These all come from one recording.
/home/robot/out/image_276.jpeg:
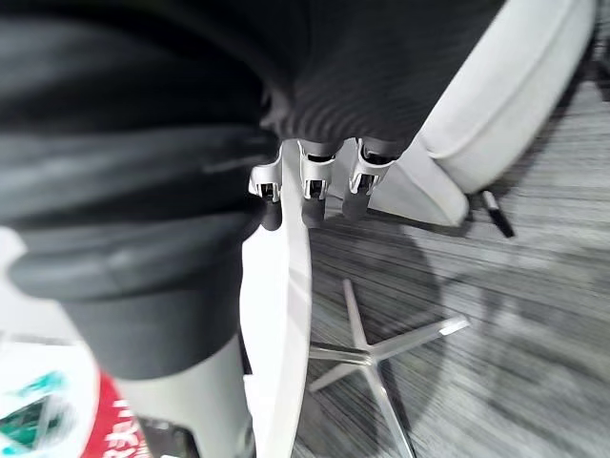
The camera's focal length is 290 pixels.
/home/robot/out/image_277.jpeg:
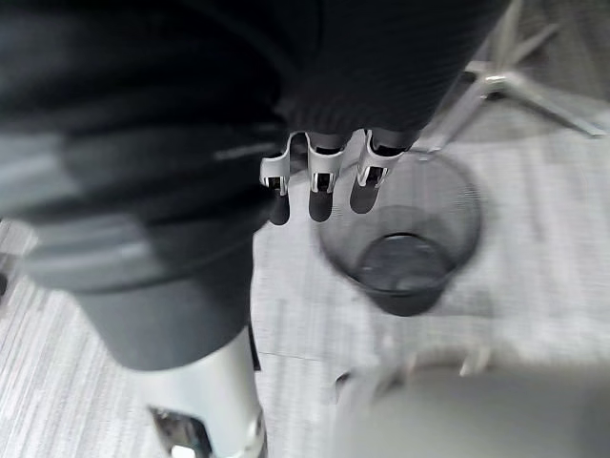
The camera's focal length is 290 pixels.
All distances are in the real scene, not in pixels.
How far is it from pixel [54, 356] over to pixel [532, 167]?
~131.7 centimeters
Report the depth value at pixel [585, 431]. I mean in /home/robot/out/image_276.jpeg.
~42.3 centimeters
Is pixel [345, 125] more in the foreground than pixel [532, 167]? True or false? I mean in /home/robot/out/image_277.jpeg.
true
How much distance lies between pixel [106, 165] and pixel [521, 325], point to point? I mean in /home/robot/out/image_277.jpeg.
~63.9 centimeters
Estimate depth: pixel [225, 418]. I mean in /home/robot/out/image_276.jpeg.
~6.8 centimeters
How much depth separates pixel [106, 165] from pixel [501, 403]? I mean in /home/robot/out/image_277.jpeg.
~14.0 centimeters
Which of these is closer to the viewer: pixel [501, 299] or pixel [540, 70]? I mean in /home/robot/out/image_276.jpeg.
pixel [540, 70]
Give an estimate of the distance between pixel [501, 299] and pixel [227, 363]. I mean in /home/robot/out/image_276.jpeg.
~64.9 centimeters
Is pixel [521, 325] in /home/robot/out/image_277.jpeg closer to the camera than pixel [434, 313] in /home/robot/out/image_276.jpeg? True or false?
true
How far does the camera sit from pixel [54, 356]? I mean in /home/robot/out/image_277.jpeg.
~84.9 centimeters
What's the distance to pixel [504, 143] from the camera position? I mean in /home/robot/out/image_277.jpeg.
~61.4 centimeters
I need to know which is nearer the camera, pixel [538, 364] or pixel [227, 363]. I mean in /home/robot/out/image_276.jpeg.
pixel [227, 363]
